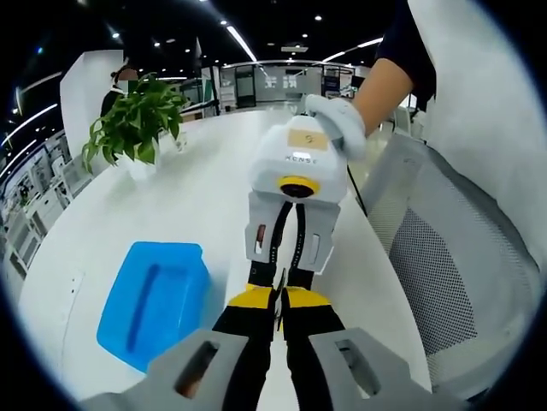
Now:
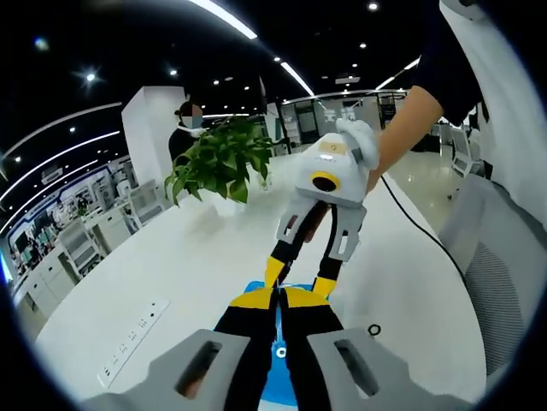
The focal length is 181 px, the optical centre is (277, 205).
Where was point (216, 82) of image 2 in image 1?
[157, 44]
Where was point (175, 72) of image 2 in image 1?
[118, 35]
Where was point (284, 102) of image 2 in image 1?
[224, 66]
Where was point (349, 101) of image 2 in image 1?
[293, 69]
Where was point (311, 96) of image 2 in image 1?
[253, 61]
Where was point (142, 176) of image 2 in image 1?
[74, 150]
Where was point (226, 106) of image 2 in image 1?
[164, 69]
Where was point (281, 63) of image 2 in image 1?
[227, 27]
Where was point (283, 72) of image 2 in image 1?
[227, 36]
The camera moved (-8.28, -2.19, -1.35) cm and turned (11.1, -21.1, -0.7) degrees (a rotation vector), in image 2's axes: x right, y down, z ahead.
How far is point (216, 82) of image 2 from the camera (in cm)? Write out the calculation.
In image 1: (157, 44)
Lens distortion: too large to triangulate
Depth by eye ≈ 343.7 cm
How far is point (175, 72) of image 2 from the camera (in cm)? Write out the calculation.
In image 1: (118, 35)
Lens distortion: too large to triangulate
Depth by eye ≈ 232.5 cm
